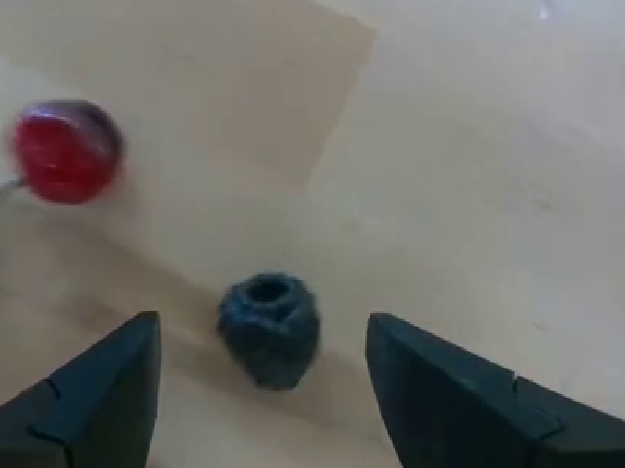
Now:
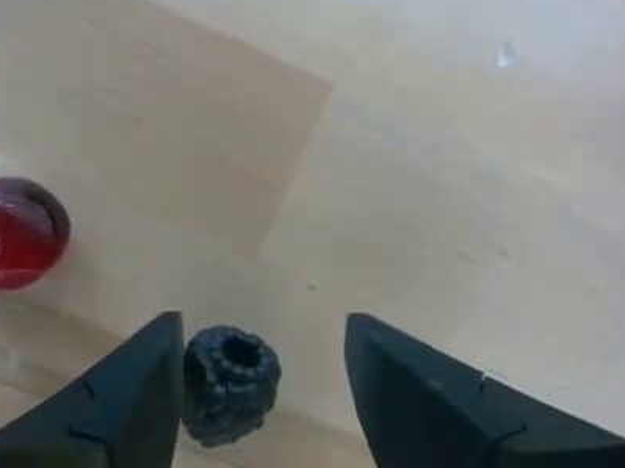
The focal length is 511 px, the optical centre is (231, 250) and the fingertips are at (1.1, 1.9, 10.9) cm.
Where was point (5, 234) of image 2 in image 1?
[65, 151]
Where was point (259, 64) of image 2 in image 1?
[308, 10]
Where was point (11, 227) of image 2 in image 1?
[74, 141]
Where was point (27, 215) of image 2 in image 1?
[89, 131]
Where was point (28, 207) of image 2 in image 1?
[90, 124]
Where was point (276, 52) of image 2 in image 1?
out of view
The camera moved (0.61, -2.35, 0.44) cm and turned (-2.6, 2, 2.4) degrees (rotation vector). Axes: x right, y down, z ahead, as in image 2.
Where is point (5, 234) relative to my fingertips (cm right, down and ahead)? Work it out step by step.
Match in image 1: (65, 151)
Lens distortion: small
Without the rotation = (65, 151) rotated by (2.6, -2, -2.4) degrees = (39, 133)
Disparity in y = 133 - 234 = -101 px
Pixels from centre = 133 - 250 = -117 px
Depth = (focal length · move down - pixels from centre · move ahead) / disparity = (511 · (-2.35) - (-117) · 0.44) / (-101) = (-1200.85 - (-51.48)) / (-101) = -1149.37 / (-101) = 11.4 cm
Right of the camera = (x - centre x) · depth / focal length = (5 - 231) · 11.4 / 511 = -5.0 cm
Down from the camera = (y - centre y) · depth / focal length = (234 - 250) · 11.4 / 511 = -0.4 cm
From the fingertips = (right, down, depth) - fingertips = (-5.0, -0.4, 11.4) - (1.1, 1.9, 10.9) = (-6.1, -2.3, 0.5) cm
Is that point where the fingertips would close? no
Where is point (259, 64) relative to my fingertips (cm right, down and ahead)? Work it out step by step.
Match in image 1: (308, 10)
Lens distortion: small
Without the rotation = (308, 10) rotated by (2.6, -2, -2.4) degrees = (281, -21)
Disparity in y = -21 - 64 = -85 px
Pixels from centre = -21 - 250 = -271 px
Depth = (focal length · move down - pixels from centre · move ahead) / disparity = (511 · (-2.35) - (-271) · 0.44) / (-85) = (-1200.85 - (-119.24)) / (-85) = -1081.61 / (-85) = 12.7 cm
Right of the camera = (x - centre x) · depth / focal length = (259 - 231) · 12.7 / 511 = 0.7 cm
Down from the camera = (y - centre y) · depth / focal length = (64 - 250) · 12.7 / 511 = -4.6 cm
From the fingertips = (right, down, depth) - fingertips = (0.7, -4.6, 12.7) - (1.1, 1.9, 10.9) = (-0.4, -6.5, 1.8) cm
Is that point where the fingertips would close? no
